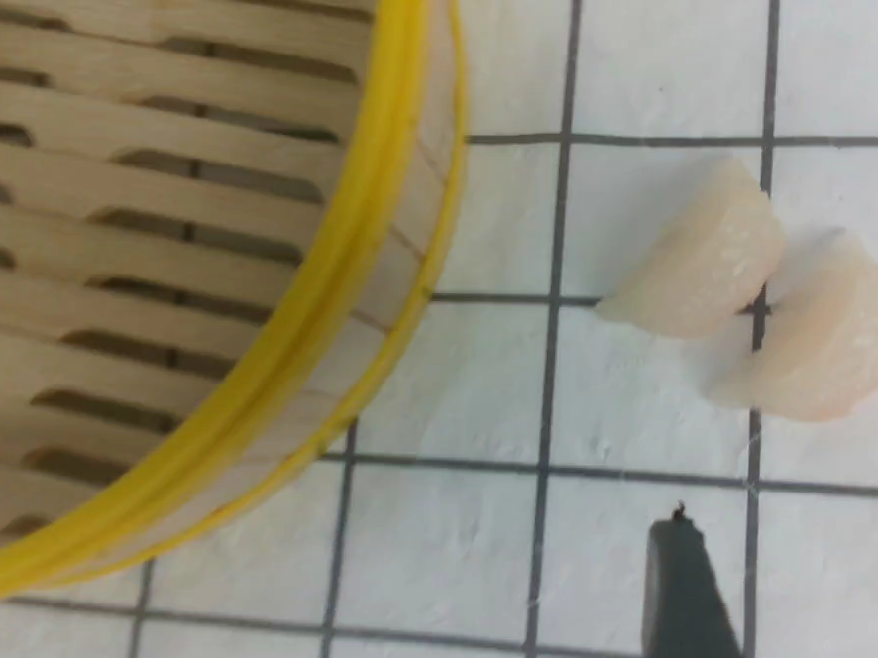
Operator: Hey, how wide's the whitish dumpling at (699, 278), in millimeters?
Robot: 27 mm
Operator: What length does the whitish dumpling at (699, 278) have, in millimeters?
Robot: 44 mm
